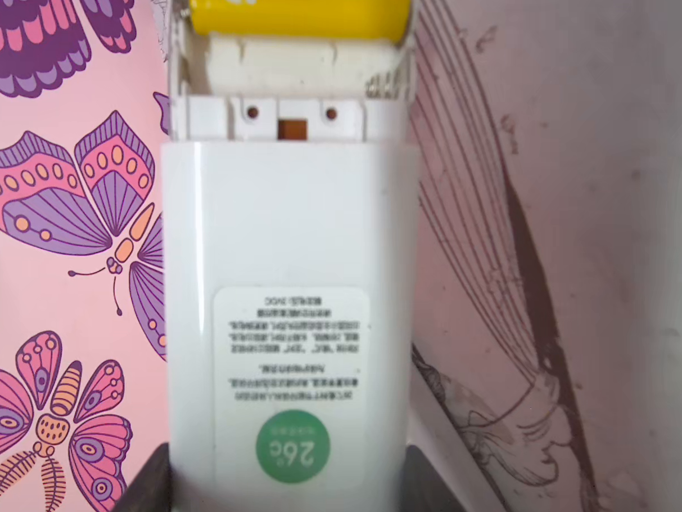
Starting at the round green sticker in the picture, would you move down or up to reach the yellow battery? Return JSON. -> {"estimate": "up"}
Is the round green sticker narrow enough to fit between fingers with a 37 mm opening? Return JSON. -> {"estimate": true}
